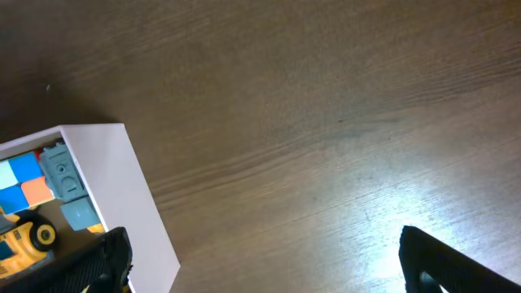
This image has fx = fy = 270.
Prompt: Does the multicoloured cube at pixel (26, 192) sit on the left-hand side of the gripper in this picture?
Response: yes

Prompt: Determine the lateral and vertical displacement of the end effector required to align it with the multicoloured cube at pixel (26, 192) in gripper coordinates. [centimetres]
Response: You'd move 22.5cm to the left and 7.5cm down.

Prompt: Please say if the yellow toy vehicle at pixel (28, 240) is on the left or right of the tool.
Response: Pretty sure it's left.

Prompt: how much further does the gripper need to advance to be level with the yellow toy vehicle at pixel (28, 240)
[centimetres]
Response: Around 13.2cm to go.

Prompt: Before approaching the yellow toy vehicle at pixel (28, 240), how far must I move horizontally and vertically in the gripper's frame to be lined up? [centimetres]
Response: Move the gripper 23.9cm to the left and 13.1cm down.

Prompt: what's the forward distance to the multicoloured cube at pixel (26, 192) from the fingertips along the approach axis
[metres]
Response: Approx. 0.137m.

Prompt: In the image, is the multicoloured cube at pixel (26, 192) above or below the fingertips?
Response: The multicoloured cube at pixel (26, 192) appears above the fingertips in the image.

